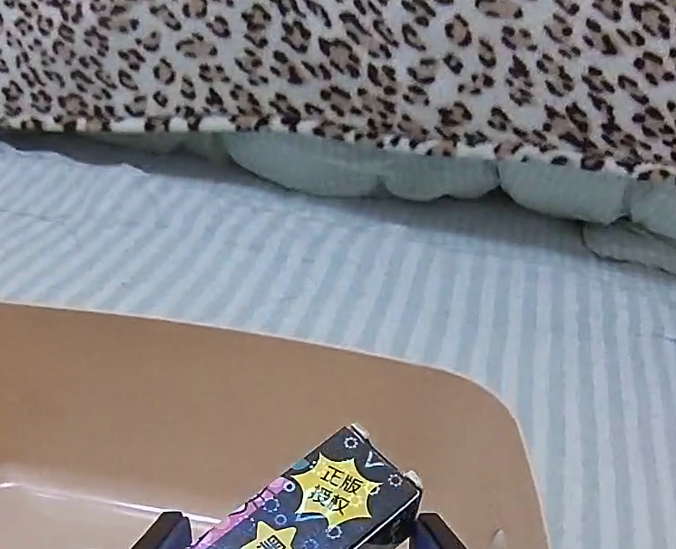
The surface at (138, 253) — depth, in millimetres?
Approximately 570mm

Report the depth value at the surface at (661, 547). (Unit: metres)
Approximately 0.35m

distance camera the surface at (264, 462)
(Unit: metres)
Approximately 0.33m

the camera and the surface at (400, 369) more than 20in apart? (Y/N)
N

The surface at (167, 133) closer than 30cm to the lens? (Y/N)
N

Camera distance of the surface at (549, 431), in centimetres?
Approximately 44cm

